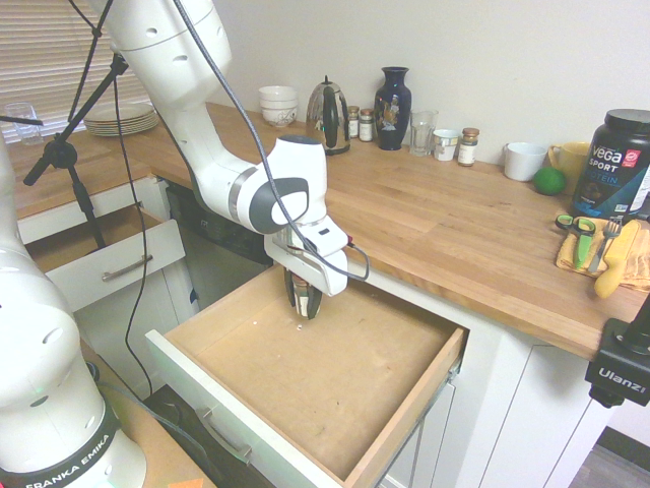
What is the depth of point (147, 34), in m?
0.372
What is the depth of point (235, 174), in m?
0.583
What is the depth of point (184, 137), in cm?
54.9
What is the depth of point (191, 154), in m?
0.572
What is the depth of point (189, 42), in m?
0.387
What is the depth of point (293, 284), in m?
0.775
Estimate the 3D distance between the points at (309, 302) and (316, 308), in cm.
2.6
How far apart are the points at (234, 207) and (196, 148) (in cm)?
10.0
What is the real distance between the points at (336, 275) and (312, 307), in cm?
12.7
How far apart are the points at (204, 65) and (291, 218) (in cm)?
24.4
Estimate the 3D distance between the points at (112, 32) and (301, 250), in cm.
41.1
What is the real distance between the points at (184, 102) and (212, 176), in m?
0.176
